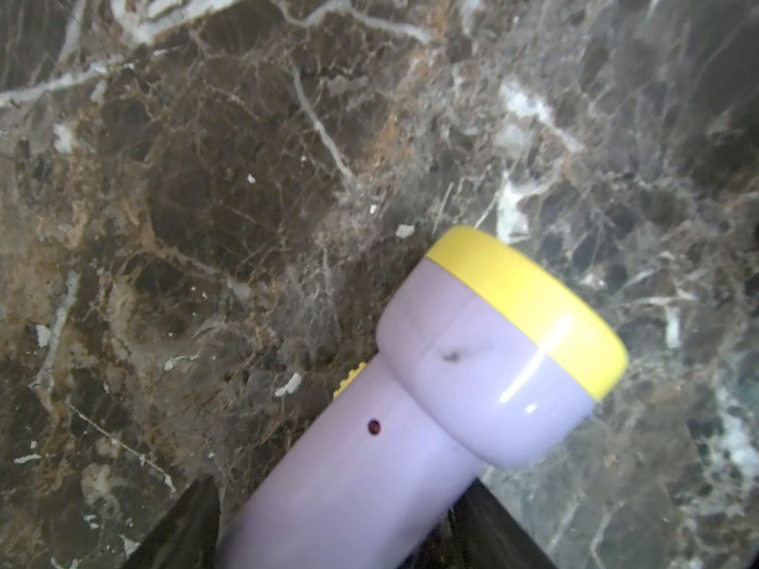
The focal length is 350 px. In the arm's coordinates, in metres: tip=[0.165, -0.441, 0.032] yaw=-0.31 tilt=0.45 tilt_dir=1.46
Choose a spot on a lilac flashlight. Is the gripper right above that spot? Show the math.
Lilac flashlight: at (435, 415)
Where the gripper would land: (333, 494)
Offset right in the image ≈ 0.022 m
Offset up in the image ≈ 0.028 m
Image right, in the arm's axes = (cos(yaw), sin(yaw)) = (cos(-0.31), sin(-0.31)) = (0.952, -0.305)
Image up, in the arm's axes = (-sin(yaw), cos(yaw)) = (0.305, 0.952)
Move = offset right * image right + offset up * image up = 0.022 * (0.952, -0.305) + 0.028 * (0.305, 0.952) = (0.029, 0.020) m
New position = tip + move = (0.165, -0.441) + (0.029, 0.020) = (0.194, -0.421) m
Length of the move = sqrt(0.029^2 + 0.020^2) = 0.035 m
Lined up (within 0.02 m)? 0.035 >= 0.02, so no
